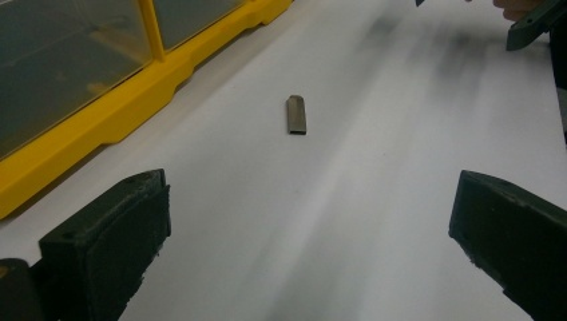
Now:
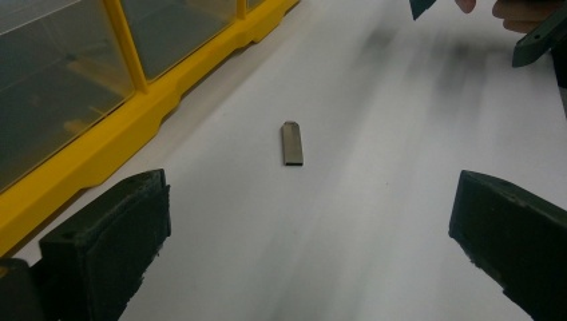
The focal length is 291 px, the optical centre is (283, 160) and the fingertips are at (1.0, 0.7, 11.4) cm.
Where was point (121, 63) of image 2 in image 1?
[141, 32]
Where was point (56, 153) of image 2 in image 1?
[79, 110]
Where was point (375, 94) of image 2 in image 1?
[376, 75]
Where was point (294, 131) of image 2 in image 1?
[298, 104]
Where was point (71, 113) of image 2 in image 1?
[93, 76]
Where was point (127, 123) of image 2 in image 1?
[145, 87]
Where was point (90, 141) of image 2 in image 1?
[110, 101]
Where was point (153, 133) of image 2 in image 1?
[168, 98]
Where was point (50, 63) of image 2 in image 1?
[74, 31]
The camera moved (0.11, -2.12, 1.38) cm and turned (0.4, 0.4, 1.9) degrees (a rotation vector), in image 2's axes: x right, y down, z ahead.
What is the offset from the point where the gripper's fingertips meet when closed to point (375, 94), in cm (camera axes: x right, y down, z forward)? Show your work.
Match in image 1: (376, 75)
Lens distortion: small
With the camera's turn undone = (376, 75) rotated by (-0.4, -0.4, -1.9) degrees = (371, 74)
Parallax in y = 74 − 94 = -20 px
Pixels from centre = 74 − 160 = -86 px
Depth = (focal length × move down − pixels from centre × move ahead) / parallax = (291 × (-2.12) − (-86) × 1.38) / (-20) = (-616.92 − (-118.68)) / (-20) = -498.24 / (-20) = 24.9 cm
Right of the camera = (x − centre x) × depth / focal length = (375 − 283) × 24.9 / 291 = 7.9 cm
Down from the camera = (y − centre y) × depth / focal length = (94 − 160) × 24.9 / 291 = -5.6 cm
From the fingertips = (right, down, depth) − fingertips = (7.9, -5.6, 24.9) − (1.0, 0.7, 11.4) = (6.9, -6.3, 13.5) cm
Would closing now pinch that exact spot? no
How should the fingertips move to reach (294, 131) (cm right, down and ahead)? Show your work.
Match in image 1: (298, 104)
Lens distortion: small
With the camera's turn undone = (298, 104) rotated by (-0.4, -0.4, -1.9) degrees = (294, 106)
Parallax in y = 106 − 131 = -25 px
Pixels from centre = 106 − 160 = -54 px
Depth = (focal length × move down − pixels from centre × move ahead) / parallax = (291 × (-2.12) − (-54) × 1.38) / (-25) = (-616.92 − (-74.52)) / (-25) = -542.4 / (-25) = 21.7 cm
Right of the camera = (x − centre x) × depth / focal length = (294 − 283) × 21.7 / 291 = 0.8 cm
Down from the camera = (y − centre y) × depth / focal length = (131 − 160) × 21.7 / 291 = -2.2 cm
From the fingertips = (right, down, depth) − fingertips = (0.8, -2.2, 21.7) − (1.0, 0.7, 11.4) = (-0.2, -2.9, 10.3) cm
Would closing now pinch that exact spot? no
